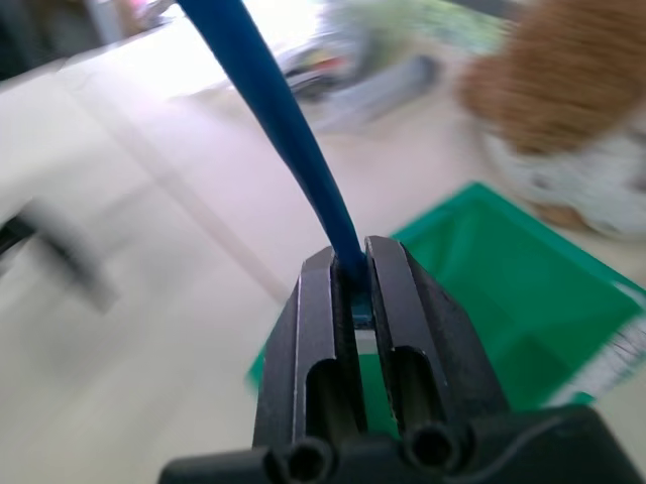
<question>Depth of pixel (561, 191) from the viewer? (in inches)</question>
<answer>10.8 in</answer>
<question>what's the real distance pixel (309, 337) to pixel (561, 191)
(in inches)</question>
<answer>10.7 in</answer>
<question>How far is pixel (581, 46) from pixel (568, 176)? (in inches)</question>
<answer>3.2 in</answer>
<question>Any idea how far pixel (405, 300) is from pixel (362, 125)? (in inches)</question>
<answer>13.6 in</answer>
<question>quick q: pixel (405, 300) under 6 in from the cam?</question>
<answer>yes</answer>
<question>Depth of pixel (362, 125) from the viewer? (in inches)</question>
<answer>15.4 in</answer>
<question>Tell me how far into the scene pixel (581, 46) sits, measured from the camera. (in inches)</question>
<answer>8.9 in</answer>
